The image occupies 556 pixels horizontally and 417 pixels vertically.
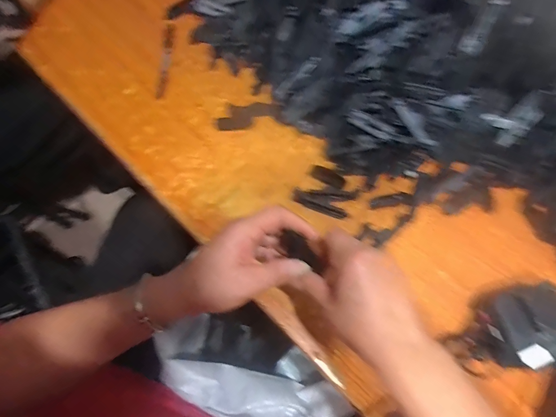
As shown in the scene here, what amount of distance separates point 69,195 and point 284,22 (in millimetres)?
777

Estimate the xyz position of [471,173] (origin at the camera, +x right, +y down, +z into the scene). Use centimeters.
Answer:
(25.5, -4.6, 44.7)

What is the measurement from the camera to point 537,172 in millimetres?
442

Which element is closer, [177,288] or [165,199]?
[177,288]

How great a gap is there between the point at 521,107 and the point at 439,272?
26.2cm

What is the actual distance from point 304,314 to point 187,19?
47.0 centimetres

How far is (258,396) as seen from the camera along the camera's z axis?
436mm

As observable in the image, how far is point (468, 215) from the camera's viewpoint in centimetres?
42.9

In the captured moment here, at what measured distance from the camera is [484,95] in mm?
463

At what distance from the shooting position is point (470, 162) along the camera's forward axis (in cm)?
45.1

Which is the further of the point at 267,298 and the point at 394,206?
the point at 394,206

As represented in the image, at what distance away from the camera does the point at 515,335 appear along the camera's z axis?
34.0cm

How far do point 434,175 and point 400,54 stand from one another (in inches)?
6.52

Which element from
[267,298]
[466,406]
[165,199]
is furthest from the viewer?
[165,199]

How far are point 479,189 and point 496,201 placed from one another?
0.079ft

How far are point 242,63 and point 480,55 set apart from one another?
0.327 m

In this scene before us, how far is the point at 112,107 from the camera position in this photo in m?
0.481

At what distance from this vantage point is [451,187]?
17.40 inches

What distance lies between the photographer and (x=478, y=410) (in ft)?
0.729

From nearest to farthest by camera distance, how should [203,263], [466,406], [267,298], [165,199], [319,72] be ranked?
[466,406] → [203,263] → [267,298] → [165,199] → [319,72]

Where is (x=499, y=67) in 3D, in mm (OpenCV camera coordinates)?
(295, -188, 453)

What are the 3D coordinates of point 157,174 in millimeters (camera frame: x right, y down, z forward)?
(-156, -44, 439)

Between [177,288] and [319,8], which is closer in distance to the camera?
[177,288]
